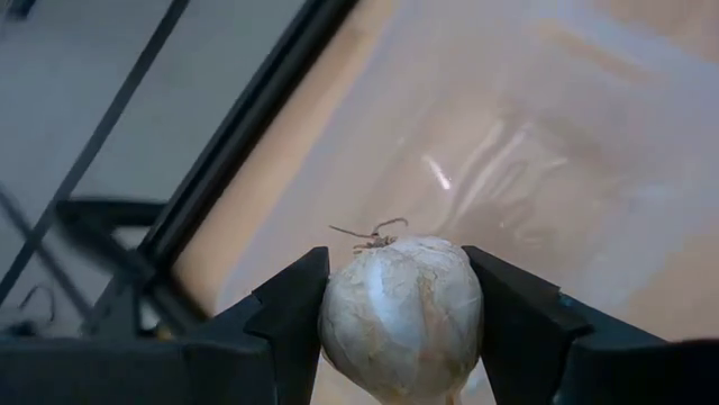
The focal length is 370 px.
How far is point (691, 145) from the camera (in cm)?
18.1
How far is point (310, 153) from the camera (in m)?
0.242
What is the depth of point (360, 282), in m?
0.083
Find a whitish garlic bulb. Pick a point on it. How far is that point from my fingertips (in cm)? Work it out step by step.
Where the fingertips would meet: at (396, 269), depth ≈ 11.0 cm
Whitish garlic bulb: at (400, 333), depth ≈ 7.6 cm
Ahead = object depth - fingertip depth = 7.6 - 11.0 = -3.4 cm
Right of the fingertips ≈ -0.2 cm
Down from the fingertips ≈ 0.8 cm
Straight-line distance = √(ahead² + right² + down²) = √((-3.4)² + (-0.2)² + 0.8²) = 3.5 cm
